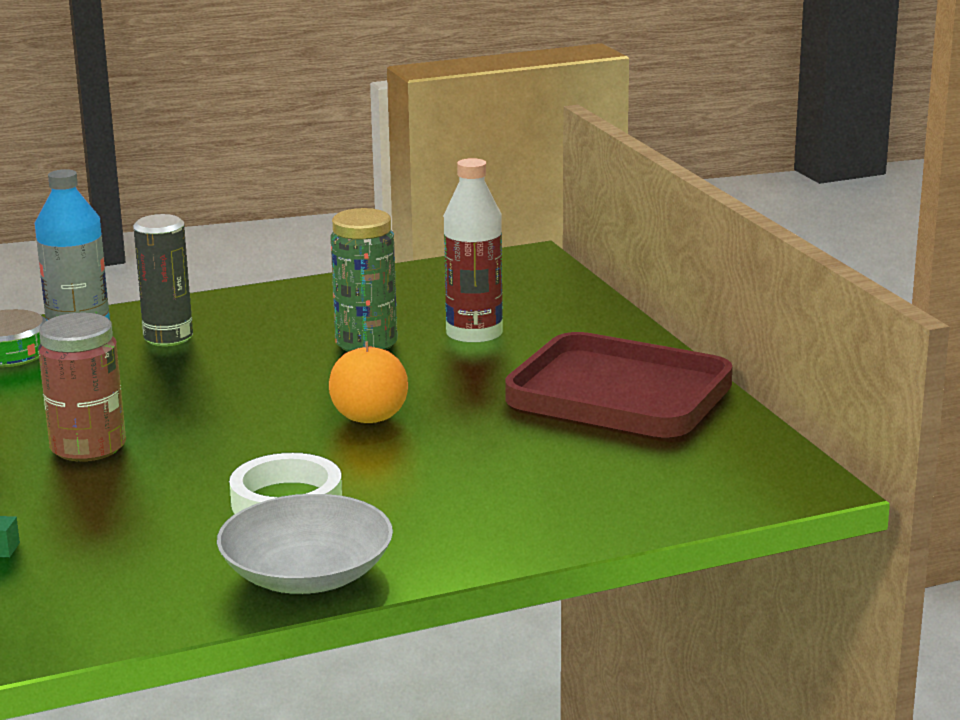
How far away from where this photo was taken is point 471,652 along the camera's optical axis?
2873mm

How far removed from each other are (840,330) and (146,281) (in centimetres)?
73.1

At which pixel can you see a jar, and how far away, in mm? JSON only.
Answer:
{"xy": [81, 386], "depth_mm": 1692}

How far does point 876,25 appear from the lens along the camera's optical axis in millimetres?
4890

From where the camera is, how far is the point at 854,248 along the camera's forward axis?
4.538m

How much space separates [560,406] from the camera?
5.897 ft

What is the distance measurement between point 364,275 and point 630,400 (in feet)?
1.013

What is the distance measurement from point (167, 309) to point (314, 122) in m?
2.828

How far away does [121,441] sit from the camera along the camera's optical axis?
1.741 m

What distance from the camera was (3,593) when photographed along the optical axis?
1.506m

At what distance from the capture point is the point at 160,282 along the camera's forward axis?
1948mm

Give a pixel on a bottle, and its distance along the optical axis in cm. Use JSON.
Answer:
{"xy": [70, 251], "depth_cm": 197.1}

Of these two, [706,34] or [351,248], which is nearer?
[351,248]

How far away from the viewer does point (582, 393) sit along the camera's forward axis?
1.847 m

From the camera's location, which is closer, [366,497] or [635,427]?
[366,497]

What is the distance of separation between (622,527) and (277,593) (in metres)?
0.306

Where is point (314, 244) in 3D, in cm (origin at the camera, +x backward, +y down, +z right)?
(-461.8, -28.9, -41.4)

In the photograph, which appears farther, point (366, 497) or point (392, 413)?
point (392, 413)

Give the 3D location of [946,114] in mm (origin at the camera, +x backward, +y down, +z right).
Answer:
(-2698, -359, 681)
